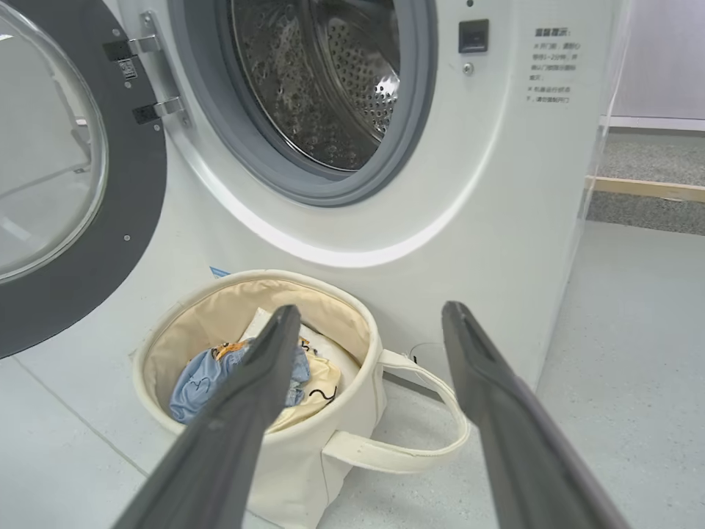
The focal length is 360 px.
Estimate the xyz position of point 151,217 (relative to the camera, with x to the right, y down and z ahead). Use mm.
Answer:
(-270, -64, 498)

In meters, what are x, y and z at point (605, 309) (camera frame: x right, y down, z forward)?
(0.464, 0.083, 0.641)

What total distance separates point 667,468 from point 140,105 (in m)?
0.79

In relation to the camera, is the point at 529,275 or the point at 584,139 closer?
the point at 584,139

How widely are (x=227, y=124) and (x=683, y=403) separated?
73.6 cm

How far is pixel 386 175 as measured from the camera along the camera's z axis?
1.229 ft

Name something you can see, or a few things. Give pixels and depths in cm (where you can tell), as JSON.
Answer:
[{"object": "grey seal", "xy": [409, 109], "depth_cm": 31.9}, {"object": "steel drum", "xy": [321, 73]}]

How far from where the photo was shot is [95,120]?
0.41m

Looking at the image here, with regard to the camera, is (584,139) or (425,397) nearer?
(584,139)

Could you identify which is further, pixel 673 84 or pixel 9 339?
pixel 673 84

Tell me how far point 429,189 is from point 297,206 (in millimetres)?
201

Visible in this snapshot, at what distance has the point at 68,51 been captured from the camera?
0.38 m

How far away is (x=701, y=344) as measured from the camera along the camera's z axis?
21.57 inches

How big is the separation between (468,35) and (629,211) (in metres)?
0.79

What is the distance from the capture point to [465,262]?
14.15 inches

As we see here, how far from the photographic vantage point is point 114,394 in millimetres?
664

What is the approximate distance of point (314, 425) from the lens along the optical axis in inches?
12.26

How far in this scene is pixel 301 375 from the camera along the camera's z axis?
0.44 metres
